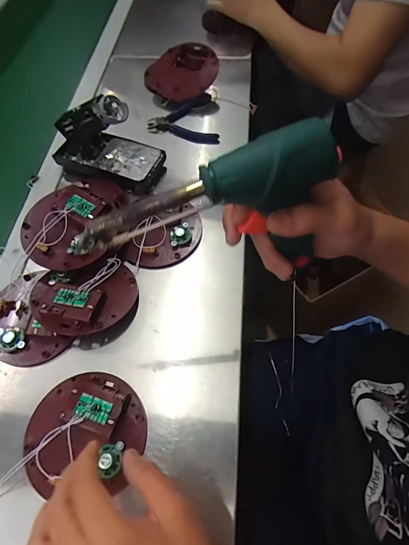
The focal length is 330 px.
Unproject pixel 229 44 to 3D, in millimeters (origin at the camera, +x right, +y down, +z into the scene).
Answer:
(58, -524, 753)

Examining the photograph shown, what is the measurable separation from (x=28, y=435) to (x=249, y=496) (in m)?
0.305

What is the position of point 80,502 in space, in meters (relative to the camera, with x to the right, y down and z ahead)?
(-0.080, 0.149, 0.212)

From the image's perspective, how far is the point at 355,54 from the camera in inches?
24.14

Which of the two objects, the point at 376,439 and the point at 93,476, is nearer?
the point at 93,476

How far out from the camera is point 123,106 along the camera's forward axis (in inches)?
17.72

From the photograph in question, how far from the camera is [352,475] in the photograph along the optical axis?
1.469ft

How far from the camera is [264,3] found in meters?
0.711

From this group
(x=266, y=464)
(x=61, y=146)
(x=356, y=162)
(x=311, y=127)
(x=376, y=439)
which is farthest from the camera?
(x=356, y=162)

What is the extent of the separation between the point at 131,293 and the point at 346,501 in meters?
0.398

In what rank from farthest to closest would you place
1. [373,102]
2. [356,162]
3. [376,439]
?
[356,162] → [373,102] → [376,439]

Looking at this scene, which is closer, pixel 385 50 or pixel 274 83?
pixel 385 50

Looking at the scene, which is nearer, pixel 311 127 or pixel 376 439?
pixel 311 127

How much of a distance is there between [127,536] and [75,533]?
0.114 feet

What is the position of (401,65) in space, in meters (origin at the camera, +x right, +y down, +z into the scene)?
(0.409, -0.431, 0.683)

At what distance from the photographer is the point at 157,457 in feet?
1.501

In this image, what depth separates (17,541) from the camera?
1.011ft

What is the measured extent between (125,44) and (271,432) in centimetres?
127.4

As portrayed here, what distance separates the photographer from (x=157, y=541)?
205 mm

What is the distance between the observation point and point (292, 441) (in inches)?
18.71

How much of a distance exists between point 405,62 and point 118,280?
729mm

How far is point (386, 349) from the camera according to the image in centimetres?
47.8

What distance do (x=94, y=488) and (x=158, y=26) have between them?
4.259ft
